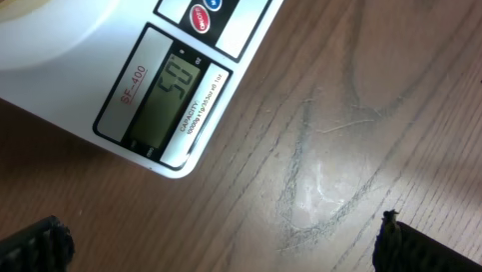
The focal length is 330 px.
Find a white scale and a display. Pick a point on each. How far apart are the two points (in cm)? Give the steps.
White scale: at (136, 90), depth ~ 18.0 cm
Display: at (178, 79), depth ~ 18.5 cm
Difference across the image ~ 2.4 cm
Depth difference = 18.5 - 18.0 = 0.5 cm
Total distance = sqrt(difference across the image**2 + depth difference**2) = sqrt(2.4**2 + 0.5**2) = 2.5 cm
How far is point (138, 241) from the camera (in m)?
0.21
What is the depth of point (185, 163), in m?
0.19
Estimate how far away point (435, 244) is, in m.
0.08
